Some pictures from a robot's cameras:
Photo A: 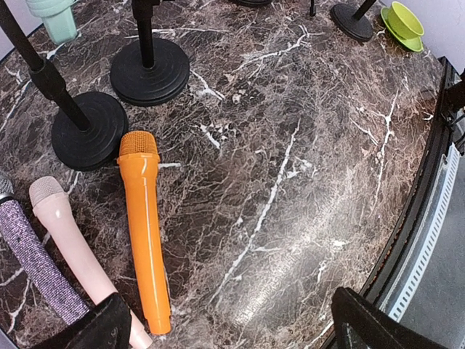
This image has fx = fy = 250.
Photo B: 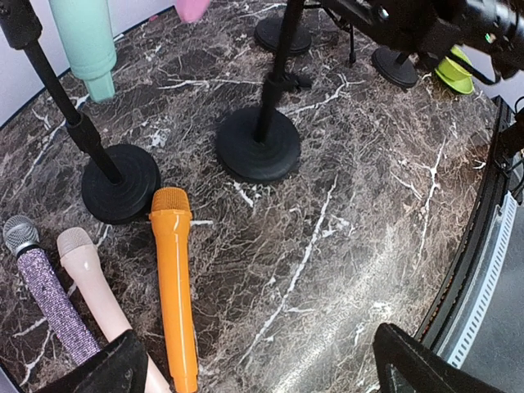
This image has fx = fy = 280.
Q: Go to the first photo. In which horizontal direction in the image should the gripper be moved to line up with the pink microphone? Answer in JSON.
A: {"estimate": "left"}
